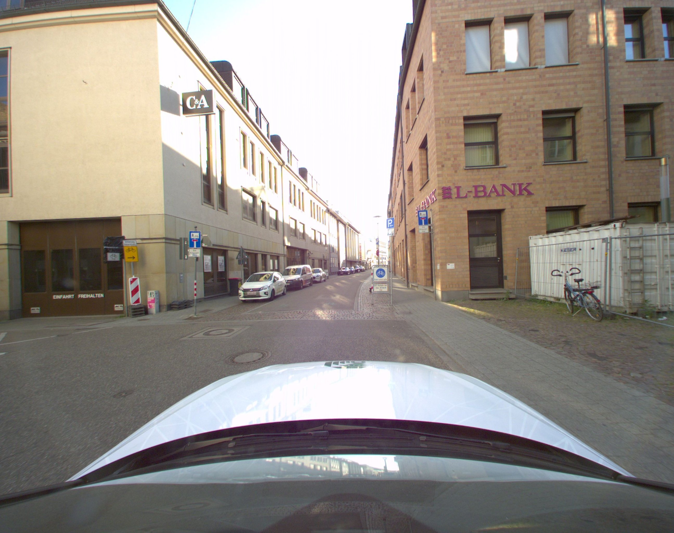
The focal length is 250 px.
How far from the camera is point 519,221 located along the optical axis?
32.6ft

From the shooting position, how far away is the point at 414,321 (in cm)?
722

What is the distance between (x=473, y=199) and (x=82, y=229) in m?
16.5

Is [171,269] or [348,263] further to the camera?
[348,263]

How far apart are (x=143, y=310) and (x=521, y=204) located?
15.5 m

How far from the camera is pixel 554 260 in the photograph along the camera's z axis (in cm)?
841

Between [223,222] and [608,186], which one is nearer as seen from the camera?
[608,186]

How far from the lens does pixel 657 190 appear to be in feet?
31.6

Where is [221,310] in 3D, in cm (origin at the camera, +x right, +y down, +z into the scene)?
(-496, 185, 1042)

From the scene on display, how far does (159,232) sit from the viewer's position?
1043 centimetres

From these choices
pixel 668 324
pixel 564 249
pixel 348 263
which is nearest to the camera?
pixel 668 324

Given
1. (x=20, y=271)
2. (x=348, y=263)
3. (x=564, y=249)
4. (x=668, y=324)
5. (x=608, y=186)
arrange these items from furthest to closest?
(x=348, y=263) → (x=20, y=271) → (x=608, y=186) → (x=564, y=249) → (x=668, y=324)

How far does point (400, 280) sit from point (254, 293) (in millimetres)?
14534

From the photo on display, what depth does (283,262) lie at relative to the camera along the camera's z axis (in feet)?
82.4

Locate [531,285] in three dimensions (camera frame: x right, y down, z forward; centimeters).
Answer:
(729, 76, 970)

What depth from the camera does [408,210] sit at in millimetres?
15757

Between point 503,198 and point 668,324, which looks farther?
point 503,198

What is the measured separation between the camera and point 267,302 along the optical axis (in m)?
12.4

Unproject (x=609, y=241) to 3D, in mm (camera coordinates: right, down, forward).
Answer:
(7093, -617, 6690)

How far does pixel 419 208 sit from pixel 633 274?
8053 mm

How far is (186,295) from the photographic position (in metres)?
11.6

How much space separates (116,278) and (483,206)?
48.2 ft

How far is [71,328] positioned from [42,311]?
5364 millimetres
